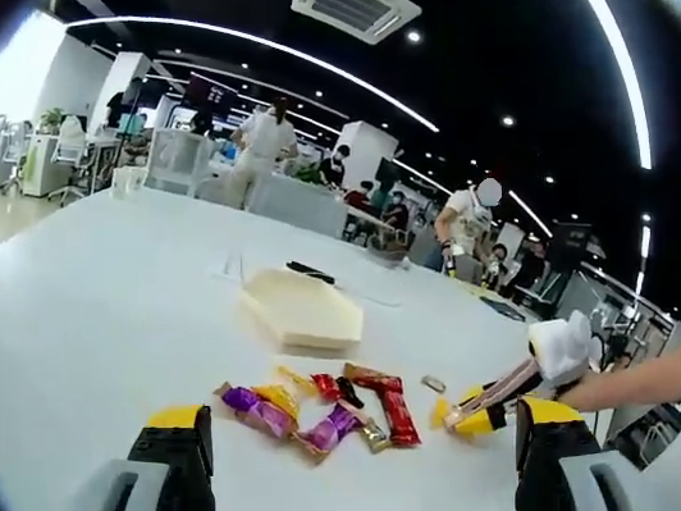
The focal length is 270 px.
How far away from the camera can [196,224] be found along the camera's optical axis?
66.3cm

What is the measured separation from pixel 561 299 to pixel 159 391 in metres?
2.321

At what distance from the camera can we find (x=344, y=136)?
5.477 meters

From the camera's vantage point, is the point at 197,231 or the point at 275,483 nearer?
the point at 275,483

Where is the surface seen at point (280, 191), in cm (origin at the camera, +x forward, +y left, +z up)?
(113.1, 25.8, 27.8)

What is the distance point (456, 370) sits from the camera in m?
0.453

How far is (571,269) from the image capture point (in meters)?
1.367

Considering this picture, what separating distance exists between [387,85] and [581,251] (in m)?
3.589

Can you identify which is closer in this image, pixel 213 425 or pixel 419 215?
pixel 213 425

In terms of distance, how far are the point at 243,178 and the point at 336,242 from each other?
1.595 m

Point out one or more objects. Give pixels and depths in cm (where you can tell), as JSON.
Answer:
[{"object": "yellow packet", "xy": [439, 413], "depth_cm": 30.4}, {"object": "desk", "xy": [97, 310]}]

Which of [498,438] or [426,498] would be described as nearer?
[426,498]

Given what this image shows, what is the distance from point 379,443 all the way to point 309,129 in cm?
644.3

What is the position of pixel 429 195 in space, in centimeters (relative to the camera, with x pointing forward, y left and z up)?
(544.1, -186.4, 130.4)

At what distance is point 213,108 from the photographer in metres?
2.310

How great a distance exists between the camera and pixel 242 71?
4297mm

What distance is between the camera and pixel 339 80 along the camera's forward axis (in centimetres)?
427.7

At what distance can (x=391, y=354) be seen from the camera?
0.432m
